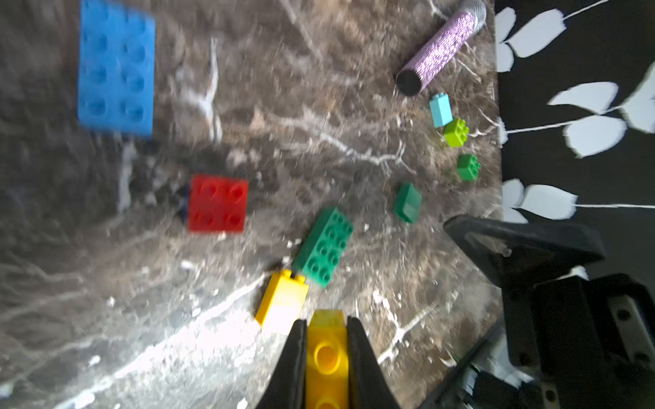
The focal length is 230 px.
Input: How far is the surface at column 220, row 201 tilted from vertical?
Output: 87 degrees.
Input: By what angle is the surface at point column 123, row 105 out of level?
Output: 4 degrees.
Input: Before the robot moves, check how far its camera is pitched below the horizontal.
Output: 52 degrees.
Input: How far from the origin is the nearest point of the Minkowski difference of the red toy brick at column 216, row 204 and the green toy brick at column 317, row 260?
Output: 6.9 centimetres.
